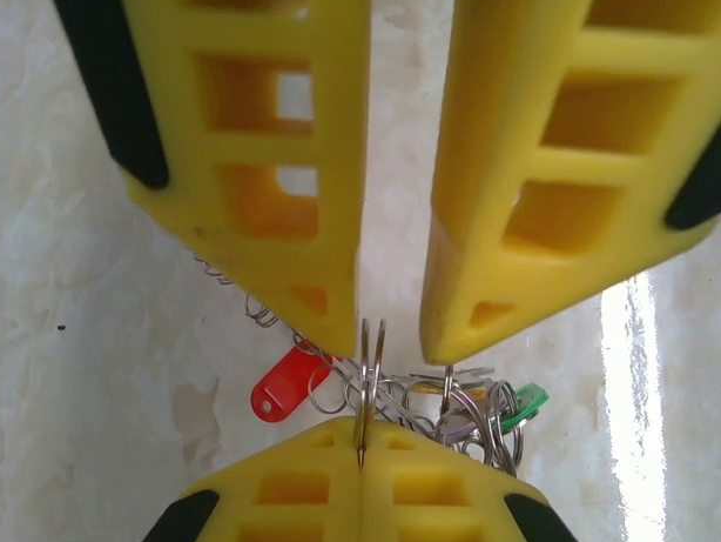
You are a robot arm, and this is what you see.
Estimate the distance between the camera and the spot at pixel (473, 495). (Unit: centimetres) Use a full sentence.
The depth at the spot at pixel (473, 495) is 6.4 cm.
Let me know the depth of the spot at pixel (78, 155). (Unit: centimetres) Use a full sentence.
In this image, the depth of the spot at pixel (78, 155) is roughly 26.9 cm.
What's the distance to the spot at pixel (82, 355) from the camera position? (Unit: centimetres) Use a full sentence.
Measured from the camera, the spot at pixel (82, 355) is 25.0 cm away.
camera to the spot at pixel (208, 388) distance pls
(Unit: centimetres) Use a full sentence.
The spot at pixel (208, 388) has a depth from the camera of 23.6 cm.
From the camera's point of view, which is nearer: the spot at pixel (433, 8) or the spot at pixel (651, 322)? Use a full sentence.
In the depth comparison of the spot at pixel (433, 8) and the spot at pixel (651, 322), the closer one is the spot at pixel (651, 322).
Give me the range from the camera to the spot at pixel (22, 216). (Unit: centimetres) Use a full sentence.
Measured from the camera, the spot at pixel (22, 216) is 26.9 cm away.
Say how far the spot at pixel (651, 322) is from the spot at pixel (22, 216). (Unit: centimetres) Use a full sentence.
The vector from the spot at pixel (651, 322) to the spot at pixel (22, 216) has a length of 34.1 cm.
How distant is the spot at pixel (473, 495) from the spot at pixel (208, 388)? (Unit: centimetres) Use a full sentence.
As the crow flies, the spot at pixel (208, 388) to the spot at pixel (473, 495) is 19.8 cm.
